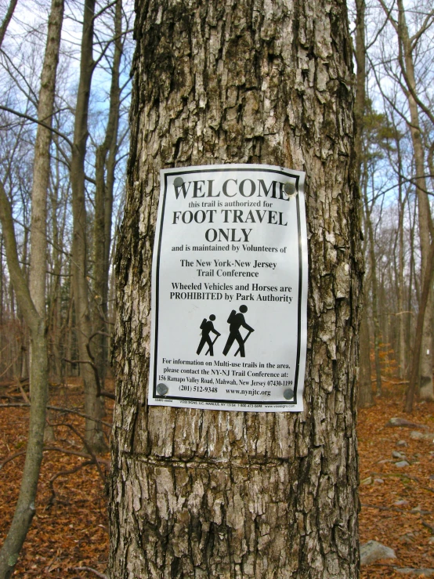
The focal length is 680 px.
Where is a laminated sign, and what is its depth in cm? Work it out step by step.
Location: (229, 289)
Endpoints: (226, 409), (233, 164)
Size in pixels = √((233 − 226)² + (409 − 164)²) = 245 px
Real size ≈ 28.0 cm
Distance from the camera = focal length × real size / size in pixels = 680 × 28.0 / 245 = 77.7 cm
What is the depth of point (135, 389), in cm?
79.6
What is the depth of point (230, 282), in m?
0.77
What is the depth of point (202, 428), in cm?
75.9
